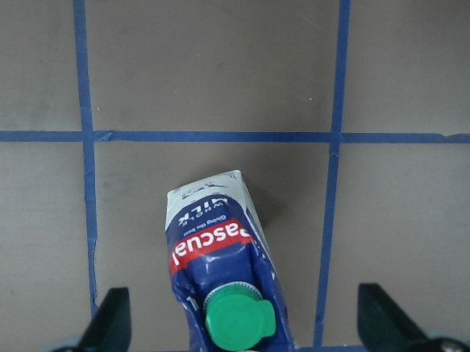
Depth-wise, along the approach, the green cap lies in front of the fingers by 2.4cm.
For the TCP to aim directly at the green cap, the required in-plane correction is 0.0cm to the left and 2.6cm down.
